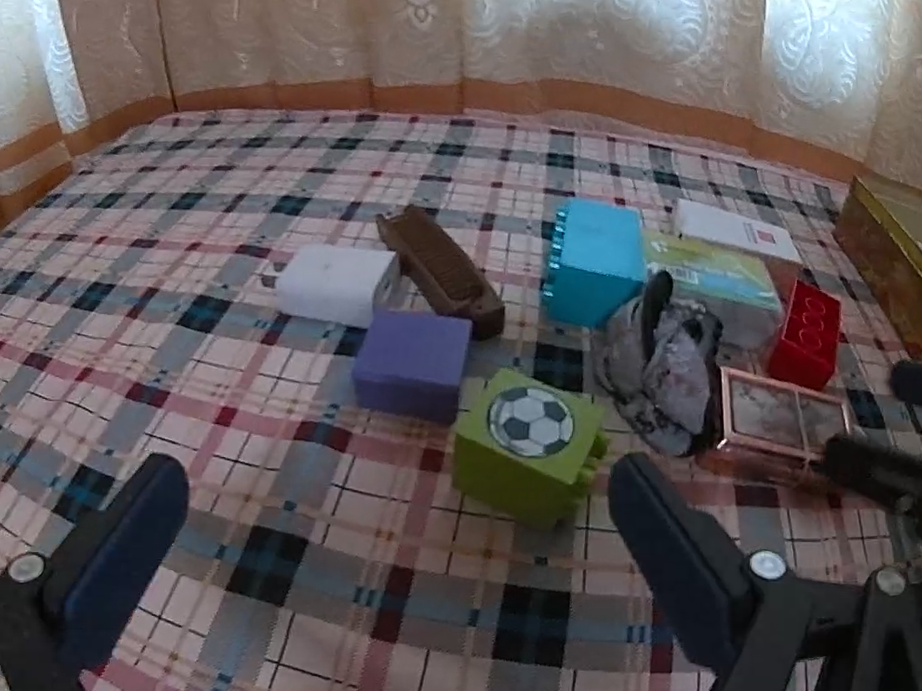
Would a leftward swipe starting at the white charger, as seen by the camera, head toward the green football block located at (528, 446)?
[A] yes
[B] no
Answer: [B] no
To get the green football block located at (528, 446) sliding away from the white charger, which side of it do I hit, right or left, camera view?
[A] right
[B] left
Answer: [B] left
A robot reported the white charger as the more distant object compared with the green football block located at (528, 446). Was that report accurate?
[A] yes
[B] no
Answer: [A] yes
